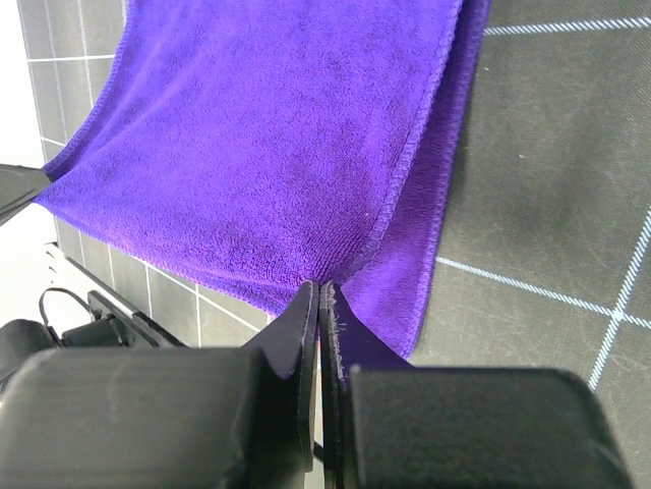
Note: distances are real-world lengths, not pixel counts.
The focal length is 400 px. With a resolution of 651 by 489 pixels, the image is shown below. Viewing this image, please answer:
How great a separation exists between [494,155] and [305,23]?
125mm

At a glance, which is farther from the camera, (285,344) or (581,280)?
(581,280)

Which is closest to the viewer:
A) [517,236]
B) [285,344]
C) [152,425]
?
[152,425]

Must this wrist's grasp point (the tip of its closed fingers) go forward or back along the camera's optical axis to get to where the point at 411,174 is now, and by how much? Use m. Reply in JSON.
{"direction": "forward", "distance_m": 0.051}

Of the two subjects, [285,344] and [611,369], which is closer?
[285,344]

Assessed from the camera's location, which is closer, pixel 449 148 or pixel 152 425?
pixel 152 425

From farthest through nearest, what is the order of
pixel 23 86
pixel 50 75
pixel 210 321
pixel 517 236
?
pixel 23 86, pixel 50 75, pixel 210 321, pixel 517 236

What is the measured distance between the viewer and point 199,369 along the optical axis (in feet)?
0.108

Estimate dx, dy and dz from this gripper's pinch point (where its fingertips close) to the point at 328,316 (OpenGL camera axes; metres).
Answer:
(0.003, -0.001, 0.044)

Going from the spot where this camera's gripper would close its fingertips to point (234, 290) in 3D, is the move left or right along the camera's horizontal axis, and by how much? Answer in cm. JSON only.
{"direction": "left", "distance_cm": 4.0}

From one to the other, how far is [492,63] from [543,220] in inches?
2.85

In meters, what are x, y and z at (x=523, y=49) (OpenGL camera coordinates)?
(0.082, 0.081, -0.165)

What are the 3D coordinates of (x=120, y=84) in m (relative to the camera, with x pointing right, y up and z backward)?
(-0.163, 0.126, -0.311)

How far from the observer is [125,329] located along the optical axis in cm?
50.8

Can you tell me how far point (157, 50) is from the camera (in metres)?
0.299

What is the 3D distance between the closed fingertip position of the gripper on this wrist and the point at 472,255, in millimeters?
91

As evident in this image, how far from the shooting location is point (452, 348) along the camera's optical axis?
0.217m

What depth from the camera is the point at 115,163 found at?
0.264 meters

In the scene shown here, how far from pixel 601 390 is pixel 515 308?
0.048 m

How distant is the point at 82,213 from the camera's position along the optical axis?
0.261m

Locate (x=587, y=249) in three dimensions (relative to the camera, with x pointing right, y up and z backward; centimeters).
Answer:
(10.9, -0.2, -16.5)

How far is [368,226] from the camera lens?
0.161 m

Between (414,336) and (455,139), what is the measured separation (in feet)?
0.361

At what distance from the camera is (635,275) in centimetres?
15.6

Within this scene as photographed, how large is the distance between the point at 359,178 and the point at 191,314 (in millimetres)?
289

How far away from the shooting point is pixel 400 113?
0.604ft

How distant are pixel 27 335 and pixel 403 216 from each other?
0.455m
